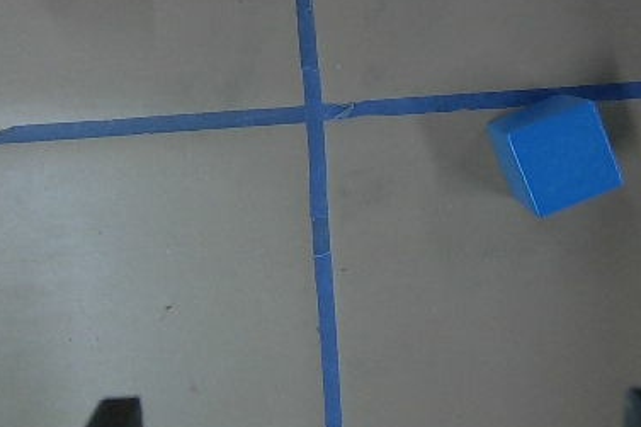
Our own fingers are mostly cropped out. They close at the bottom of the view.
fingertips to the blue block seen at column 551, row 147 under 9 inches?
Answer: No.
